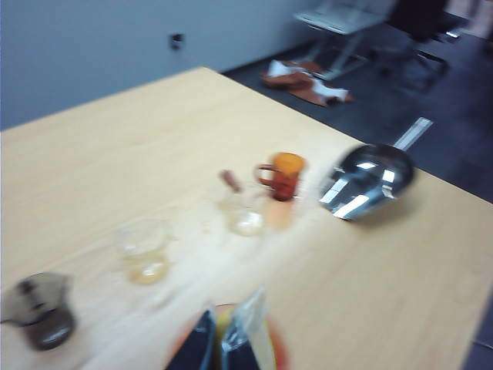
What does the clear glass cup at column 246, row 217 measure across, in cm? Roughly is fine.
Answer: ~5 cm.
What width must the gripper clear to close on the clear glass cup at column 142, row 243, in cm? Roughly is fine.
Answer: ~6 cm.
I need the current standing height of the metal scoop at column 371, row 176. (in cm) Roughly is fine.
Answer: ~5 cm.
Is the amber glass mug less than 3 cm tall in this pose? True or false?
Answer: False.
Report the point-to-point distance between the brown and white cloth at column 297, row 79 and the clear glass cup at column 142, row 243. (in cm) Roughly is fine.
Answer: ~240 cm.
